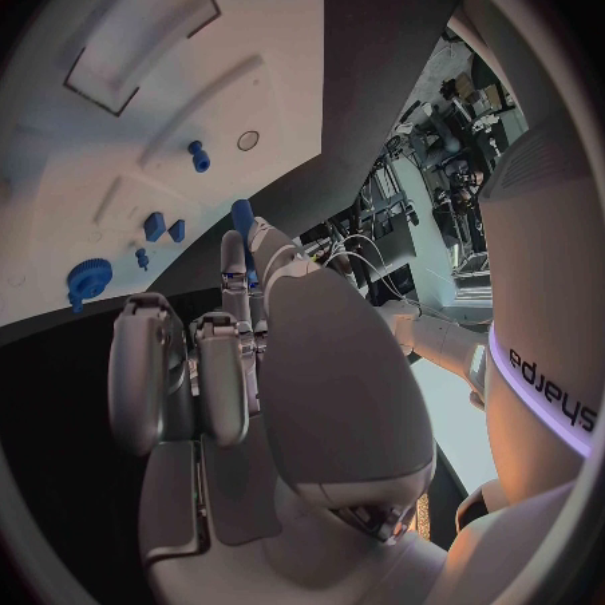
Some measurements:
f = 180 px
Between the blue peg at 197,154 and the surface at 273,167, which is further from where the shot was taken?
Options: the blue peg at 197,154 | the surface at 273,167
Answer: the surface at 273,167
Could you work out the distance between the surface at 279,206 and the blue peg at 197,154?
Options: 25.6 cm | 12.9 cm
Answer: 25.6 cm
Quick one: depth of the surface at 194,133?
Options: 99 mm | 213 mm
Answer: 99 mm
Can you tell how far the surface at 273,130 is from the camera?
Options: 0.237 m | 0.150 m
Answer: 0.150 m
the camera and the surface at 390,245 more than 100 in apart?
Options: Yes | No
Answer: No
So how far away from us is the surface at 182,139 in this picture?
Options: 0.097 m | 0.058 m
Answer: 0.097 m
